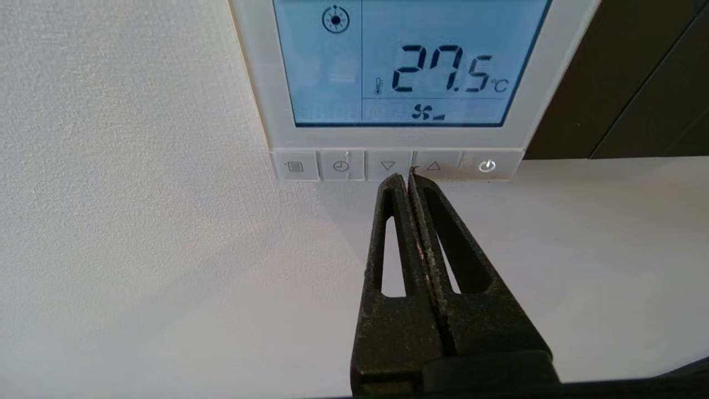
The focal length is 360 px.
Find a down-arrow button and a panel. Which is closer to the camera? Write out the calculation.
Down-arrow button: pixel (388, 165), depth ~ 11.9 cm
Panel: pixel (260, 83), depth ~ 9.5 cm
Depths: 9.5 < 11.9
Closer: panel
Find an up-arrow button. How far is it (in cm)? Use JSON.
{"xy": [433, 165], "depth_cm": 11.9}
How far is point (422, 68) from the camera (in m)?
0.092
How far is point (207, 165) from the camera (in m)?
0.150
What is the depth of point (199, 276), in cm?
22.7
